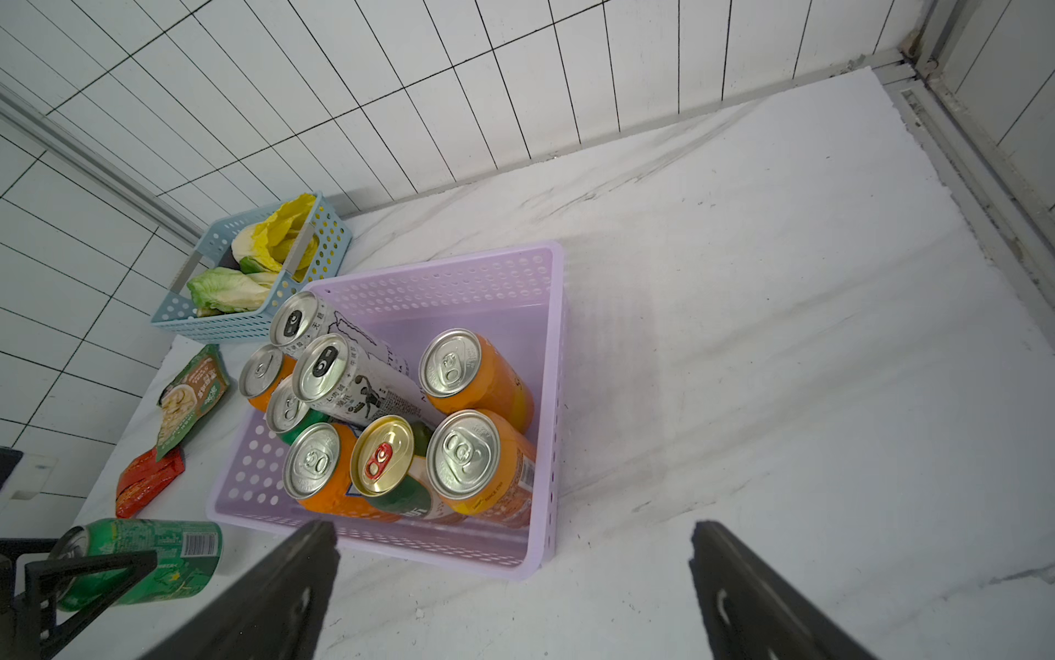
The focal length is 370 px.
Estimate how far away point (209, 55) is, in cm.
48.9
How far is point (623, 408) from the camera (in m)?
0.333
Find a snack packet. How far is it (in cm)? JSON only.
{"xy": [195, 388], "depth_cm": 58.0}
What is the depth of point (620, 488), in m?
0.305
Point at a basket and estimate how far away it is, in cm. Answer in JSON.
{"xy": [496, 292], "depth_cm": 41.7}
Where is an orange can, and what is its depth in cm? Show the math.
Location: (481, 457)
Endpoints: (426, 460), (534, 473)
Size in pixels = √((534 - 426)² + (473 - 460)²) = 109 px
True size ≈ 7.5 cm
Depth = focal length · true size / size in pixels = 370 · 7.5 / 109 = 25.5 cm
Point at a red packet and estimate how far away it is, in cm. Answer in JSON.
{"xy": [148, 473], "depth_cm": 52.2}
